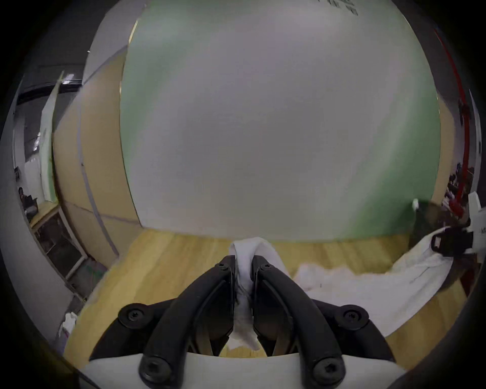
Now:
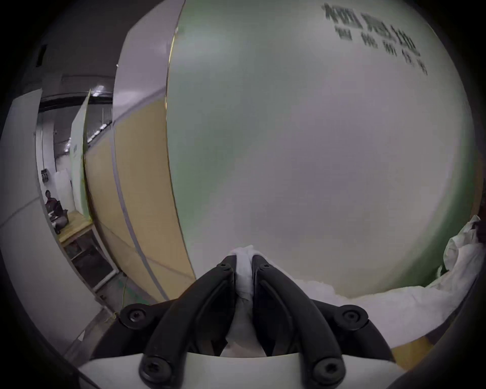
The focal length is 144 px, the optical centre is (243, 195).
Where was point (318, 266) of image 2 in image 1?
[249, 162]
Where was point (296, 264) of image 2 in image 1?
[224, 161]
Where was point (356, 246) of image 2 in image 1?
[288, 134]
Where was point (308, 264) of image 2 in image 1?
[238, 161]
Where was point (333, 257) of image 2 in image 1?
[264, 148]
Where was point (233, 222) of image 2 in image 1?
[162, 125]
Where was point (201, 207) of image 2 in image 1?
[139, 120]
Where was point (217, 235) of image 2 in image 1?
[151, 144]
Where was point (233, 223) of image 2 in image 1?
[163, 126]
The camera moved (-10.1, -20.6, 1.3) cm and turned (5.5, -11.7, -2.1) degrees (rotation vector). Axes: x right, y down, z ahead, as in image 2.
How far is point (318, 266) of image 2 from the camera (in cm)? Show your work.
Same point in image 1: (249, 162)
Lens distortion: too large to triangulate
Depth by eye ≈ 28.4 cm
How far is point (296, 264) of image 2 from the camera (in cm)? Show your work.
Same point in image 1: (224, 161)
Lens distortion: too large to triangulate
Depth by eye ≈ 30.1 cm
